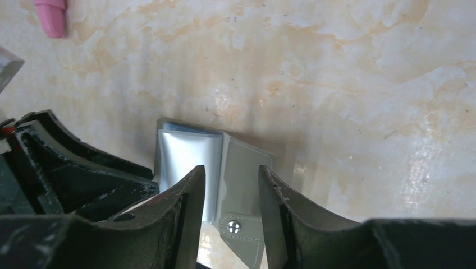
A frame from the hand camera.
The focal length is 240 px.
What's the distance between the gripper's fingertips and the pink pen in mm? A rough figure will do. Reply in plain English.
The gap is 316 millimeters.

